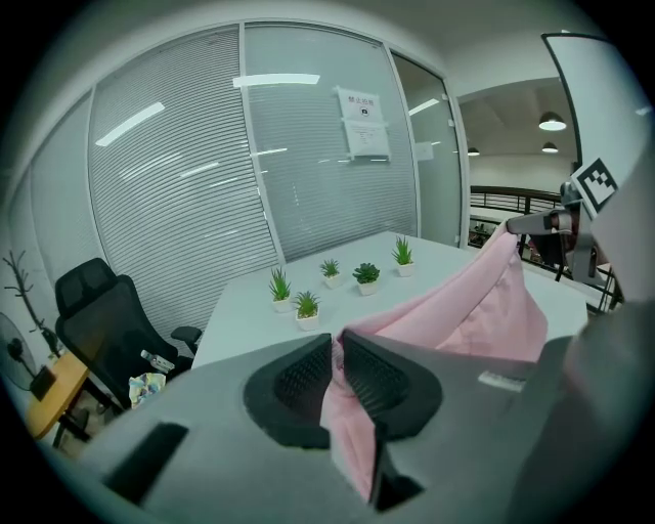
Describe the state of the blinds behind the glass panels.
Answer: The blinds are lowered, covering most of the glass.
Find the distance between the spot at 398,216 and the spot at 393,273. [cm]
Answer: 75
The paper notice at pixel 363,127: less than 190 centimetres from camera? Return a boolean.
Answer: True
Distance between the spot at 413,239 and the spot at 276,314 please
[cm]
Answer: 72
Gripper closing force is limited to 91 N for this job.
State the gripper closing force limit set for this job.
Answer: 91 N
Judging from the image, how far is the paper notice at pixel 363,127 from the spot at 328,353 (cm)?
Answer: 113
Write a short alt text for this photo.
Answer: A robot gripper holds pink fabric over a white table with small potted plants in an office.
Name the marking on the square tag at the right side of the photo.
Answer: A black-and-white blocky marker pattern
